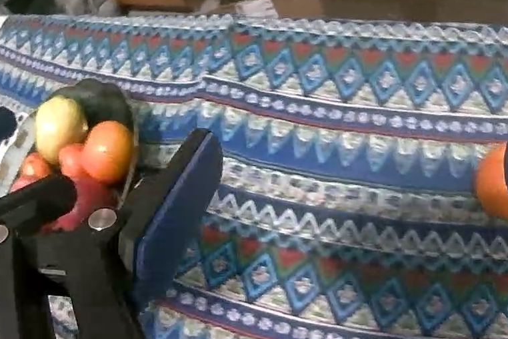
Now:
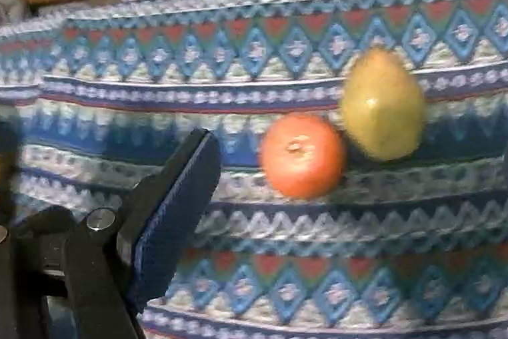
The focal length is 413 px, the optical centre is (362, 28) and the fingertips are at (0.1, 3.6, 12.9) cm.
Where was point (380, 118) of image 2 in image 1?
out of view
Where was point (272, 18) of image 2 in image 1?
[476, 56]
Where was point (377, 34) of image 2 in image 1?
out of view
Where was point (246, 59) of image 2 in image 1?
[448, 91]
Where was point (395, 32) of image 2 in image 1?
out of view
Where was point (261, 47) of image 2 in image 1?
[463, 81]
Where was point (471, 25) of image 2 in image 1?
out of view
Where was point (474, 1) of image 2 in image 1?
out of view
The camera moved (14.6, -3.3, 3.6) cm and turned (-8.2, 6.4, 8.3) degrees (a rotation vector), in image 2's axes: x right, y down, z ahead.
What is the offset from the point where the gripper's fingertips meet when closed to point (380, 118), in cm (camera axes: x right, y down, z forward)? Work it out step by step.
Same point in image 1: out of view, so can't triangulate
Estimated depth ~ 27.2 cm
Right of the camera = (x - centre x) * depth / focal length = (380 - 362) * 27.2 / 413 = 1.2 cm
Down from the camera = (y - centre y) * depth / focal length = (118 - 28) * 27.2 / 413 = 5.9 cm
Offset = (right, down, depth) - fingertips = (1.2, 5.9, 27.2) - (0.1, 3.6, 12.9) = (1.1, 2.3, 14.3) cm
Would closing now pinch that exact spot? no
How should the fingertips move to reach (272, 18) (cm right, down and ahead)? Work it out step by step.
Same point in image 1: (476, 56)
Lens distortion: small
With the camera's turn undone = (476, 56) rotated by (8.2, -6.4, -8.3) degrees = (427, -16)
Parallax in x = 427 - 272 = 155 px
Pixels from centre = 427 - 362 = 65 px
Depth = (focal length * move right - pixels from centre * move ahead) / parallax = (413 * 14.6 - 65 * 3.6) / 155 = (6029.8 - 234) / 155 = 5795.8 / 155 = 37.4 cm
Right of the camera ~ -8.3 cm
Down from the camera ~ -1.0 cm
Offset = (right, down, depth) - fingertips = (-8.3, -1.0, 37.4) - (0.1, 3.6, 12.9) = (-8.4, -4.6, 24.5) cm
Would closing now pinch that exact spot? no
